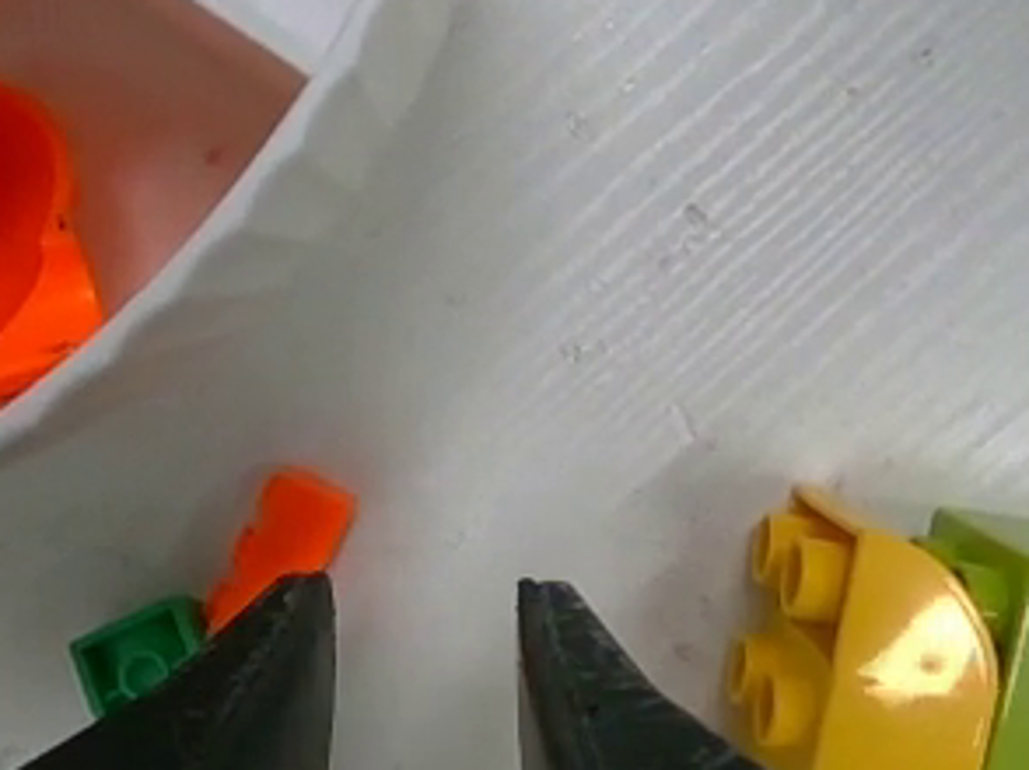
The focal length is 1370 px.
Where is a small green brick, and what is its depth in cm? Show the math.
Position in the image: (127, 656)
Edges: (82, 681), (200, 627)
Size in the image = √((200 − 82)² + (681 − 627)²) = 130 px
Actual size ≈ 1.7 cm
Depth = focal length × actual size / size in the image = 1370 × 1.7 / 130 = 17.9 cm
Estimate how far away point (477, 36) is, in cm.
17.2
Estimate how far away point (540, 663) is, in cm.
11.6
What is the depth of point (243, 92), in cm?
16.7
